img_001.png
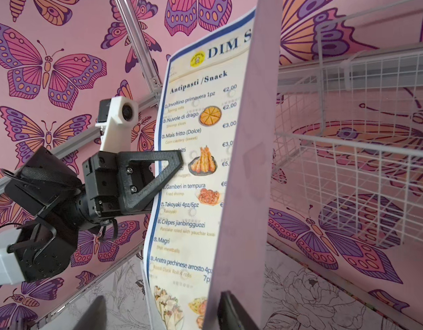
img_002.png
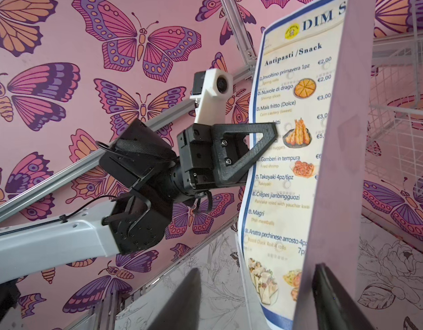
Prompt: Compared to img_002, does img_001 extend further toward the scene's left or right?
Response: right

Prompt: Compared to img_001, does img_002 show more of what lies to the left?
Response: yes

